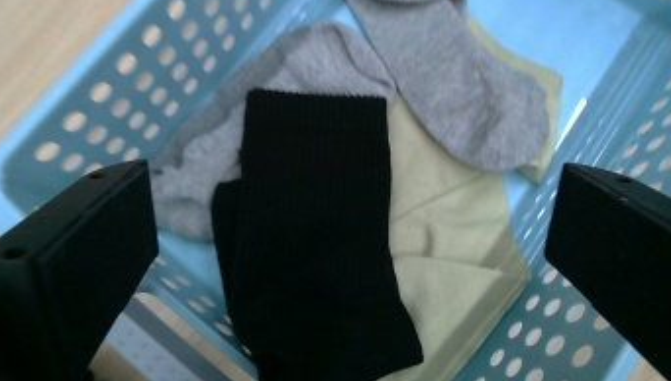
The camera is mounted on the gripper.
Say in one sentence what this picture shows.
A light blue plastic basket with holes in its sides holds black and grey socks and a pale yellow cloth item, seen between two dark gripper fingers.
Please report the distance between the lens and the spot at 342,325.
approx. 7.1 in
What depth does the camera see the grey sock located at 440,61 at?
approx. 8.7 in
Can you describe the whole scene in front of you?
You are looking down into a light blue plastic basket with round holes in its sides. Inside are black ribbed sock fabric, grey socks and pale yellow fabric lying loosely together. Your two dark gripper fingers show at the left and right edges, and a light wood-coloured surface is visible outside the basket.
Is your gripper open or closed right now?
It is open.
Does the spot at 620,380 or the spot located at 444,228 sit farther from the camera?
the spot located at 444,228
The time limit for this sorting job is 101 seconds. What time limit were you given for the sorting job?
101 seconds
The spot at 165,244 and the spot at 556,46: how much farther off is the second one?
approx. 1.3 in
